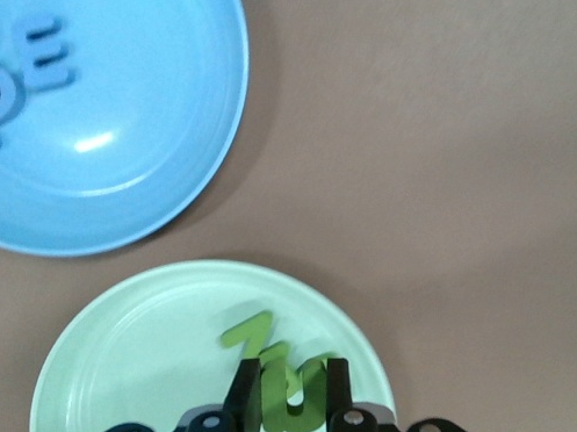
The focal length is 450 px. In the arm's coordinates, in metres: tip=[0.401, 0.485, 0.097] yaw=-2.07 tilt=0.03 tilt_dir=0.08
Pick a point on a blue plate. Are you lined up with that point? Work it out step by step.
Blue plate: pixel (105, 155)
Going straight down, the gripper lands at: (293, 381)
Offset right in the image ≈ -0.112 m
Offset up in the image ≈ 0.088 m
Image right, in the arm's axes = (cos(yaw), sin(yaw)) = (cos(-2.07), sin(-2.07)) = (-0.479, -0.878)
Image up, in the arm's axes = (-sin(yaw), cos(yaw)) = (0.878, -0.479)
Move = offset right × image right + offset up × image up = -0.112 × (-0.479, -0.878) + 0.088 × (0.878, -0.479) = (0.131, 0.056) m
Target = tip + move = (0.401, 0.485) + (0.131, 0.056) = (0.532, 0.541) m
Length of the move = √(0.131² + 0.056²) = 0.142 m
Lined up (within 0.02 m)? 0.142 ≥ 0.02, so no
